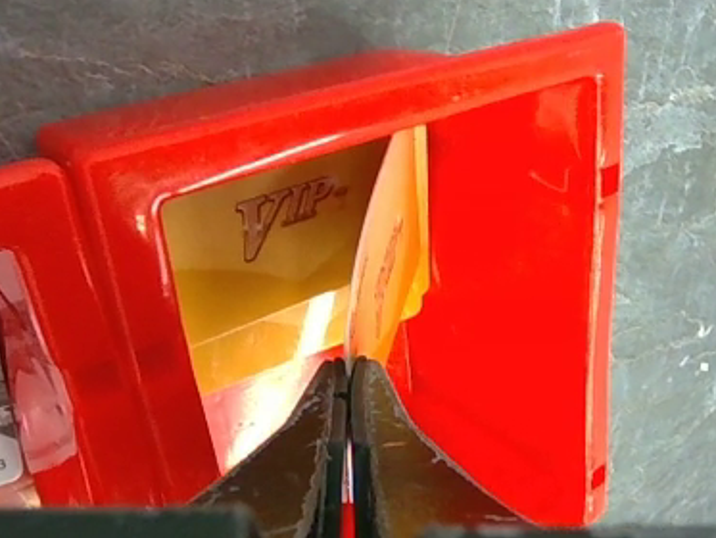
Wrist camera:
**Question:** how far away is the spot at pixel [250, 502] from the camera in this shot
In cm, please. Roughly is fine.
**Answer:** 8 cm

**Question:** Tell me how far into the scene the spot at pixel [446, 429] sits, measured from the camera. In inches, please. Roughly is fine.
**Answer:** 10 in

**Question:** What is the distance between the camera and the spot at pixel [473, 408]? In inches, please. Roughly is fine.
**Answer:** 9 in

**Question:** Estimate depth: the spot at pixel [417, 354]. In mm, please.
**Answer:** 257 mm

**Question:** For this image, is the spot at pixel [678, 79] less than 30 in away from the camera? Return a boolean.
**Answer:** True

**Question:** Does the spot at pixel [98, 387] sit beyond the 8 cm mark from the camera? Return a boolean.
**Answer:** True

